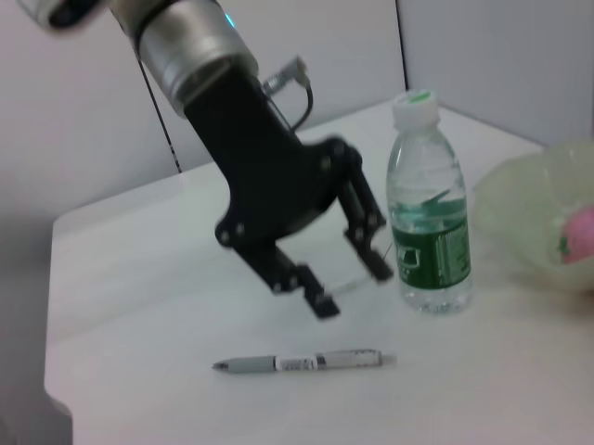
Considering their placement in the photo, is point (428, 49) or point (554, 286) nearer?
point (554, 286)

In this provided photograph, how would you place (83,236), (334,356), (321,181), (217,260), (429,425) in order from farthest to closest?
(83,236)
(217,260)
(334,356)
(429,425)
(321,181)

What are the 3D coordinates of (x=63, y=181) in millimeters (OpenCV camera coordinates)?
(-341, -61, 807)

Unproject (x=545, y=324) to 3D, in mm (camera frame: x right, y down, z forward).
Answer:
(185, 77, 433)

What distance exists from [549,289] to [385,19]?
57.4 centimetres

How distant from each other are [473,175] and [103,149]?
1.697ft

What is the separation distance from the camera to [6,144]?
0.752 metres

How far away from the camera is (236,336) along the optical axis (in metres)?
0.497

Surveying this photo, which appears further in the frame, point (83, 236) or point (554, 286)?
point (83, 236)

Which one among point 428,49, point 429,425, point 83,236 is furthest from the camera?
point 428,49

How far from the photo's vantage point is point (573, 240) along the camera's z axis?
1.442ft

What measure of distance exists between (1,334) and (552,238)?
29.76 inches

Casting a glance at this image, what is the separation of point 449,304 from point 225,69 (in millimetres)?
262

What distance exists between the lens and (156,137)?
0.853m

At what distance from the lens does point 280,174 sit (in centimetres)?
32.6

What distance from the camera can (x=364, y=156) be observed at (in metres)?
0.773

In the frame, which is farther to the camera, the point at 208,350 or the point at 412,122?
the point at 208,350

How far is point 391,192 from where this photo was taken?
1.401 ft

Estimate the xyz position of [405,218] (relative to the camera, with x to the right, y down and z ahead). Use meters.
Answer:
(0.077, -0.004, 0.425)

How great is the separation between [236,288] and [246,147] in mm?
260

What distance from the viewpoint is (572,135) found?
2.069ft

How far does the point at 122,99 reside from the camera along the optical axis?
805 mm

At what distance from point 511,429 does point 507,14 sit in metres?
0.492
